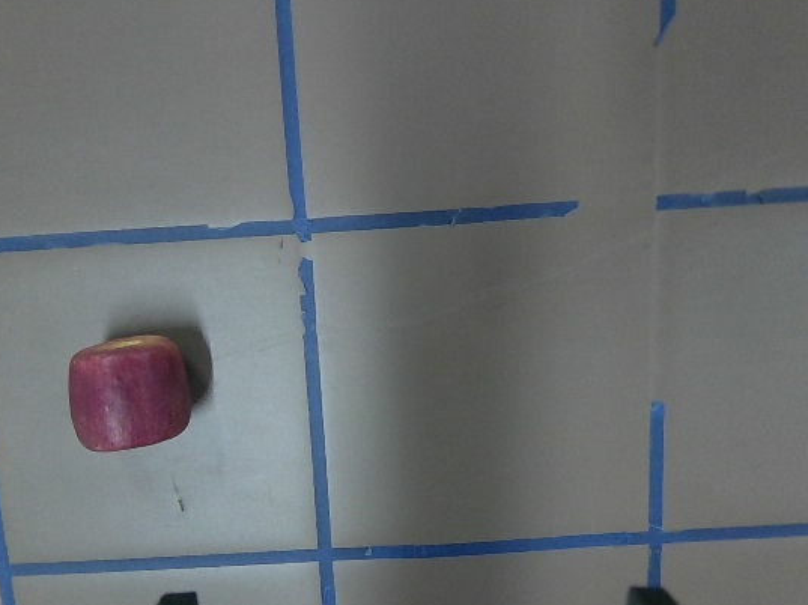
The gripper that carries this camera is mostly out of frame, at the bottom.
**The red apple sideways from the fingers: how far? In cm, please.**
That's 15.0 cm left.

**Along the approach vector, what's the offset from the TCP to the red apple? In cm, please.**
The red apple: 26.3 cm.

